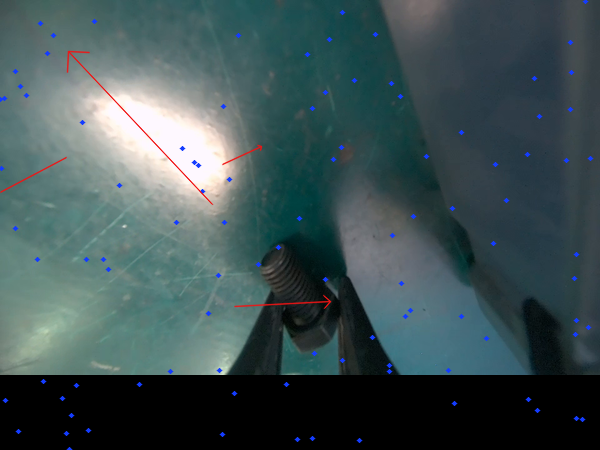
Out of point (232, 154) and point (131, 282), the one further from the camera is point (131, 282).
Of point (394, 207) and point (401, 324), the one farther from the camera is point (401, 324).
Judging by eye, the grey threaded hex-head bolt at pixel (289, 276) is 0.075 m from the camera.
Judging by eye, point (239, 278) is 0.088 m from the camera.
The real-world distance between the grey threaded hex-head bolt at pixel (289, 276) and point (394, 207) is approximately 0.044 m.
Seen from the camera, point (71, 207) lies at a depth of 0.069 m.
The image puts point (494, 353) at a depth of 0.129 m.
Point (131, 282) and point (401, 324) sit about 0.127 m from each other.
